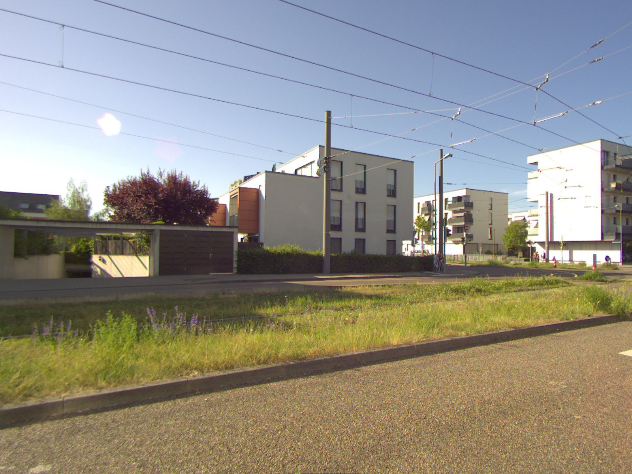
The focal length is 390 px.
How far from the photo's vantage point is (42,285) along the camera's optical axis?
49.5ft

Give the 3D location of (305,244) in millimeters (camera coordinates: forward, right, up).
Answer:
(28532, -745, -518)

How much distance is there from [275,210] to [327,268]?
5834mm

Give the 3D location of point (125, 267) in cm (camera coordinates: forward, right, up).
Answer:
(2727, -1307, -199)

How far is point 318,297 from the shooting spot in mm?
11152

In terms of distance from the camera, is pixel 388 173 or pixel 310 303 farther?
pixel 388 173

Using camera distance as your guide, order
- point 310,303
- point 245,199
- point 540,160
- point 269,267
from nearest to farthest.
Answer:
point 310,303, point 269,267, point 245,199, point 540,160

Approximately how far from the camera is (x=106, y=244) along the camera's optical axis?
29087 millimetres

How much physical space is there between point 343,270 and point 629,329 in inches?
713

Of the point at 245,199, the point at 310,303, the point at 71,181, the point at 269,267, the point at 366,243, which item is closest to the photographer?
the point at 310,303

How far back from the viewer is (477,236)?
7537cm

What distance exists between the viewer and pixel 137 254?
26381mm

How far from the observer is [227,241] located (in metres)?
22.1

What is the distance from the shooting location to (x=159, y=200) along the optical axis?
26.7m

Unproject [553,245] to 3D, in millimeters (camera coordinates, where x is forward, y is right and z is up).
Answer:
(58447, 36737, -1202)

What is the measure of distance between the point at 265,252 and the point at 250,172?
529 inches

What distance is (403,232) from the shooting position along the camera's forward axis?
33277mm

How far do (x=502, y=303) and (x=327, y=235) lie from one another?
20652 mm

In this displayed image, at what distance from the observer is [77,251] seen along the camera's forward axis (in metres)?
37.3

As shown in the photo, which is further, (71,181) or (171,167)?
(71,181)

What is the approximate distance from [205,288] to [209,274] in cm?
738

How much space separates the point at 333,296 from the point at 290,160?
79.7 feet

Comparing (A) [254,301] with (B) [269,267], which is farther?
(B) [269,267]
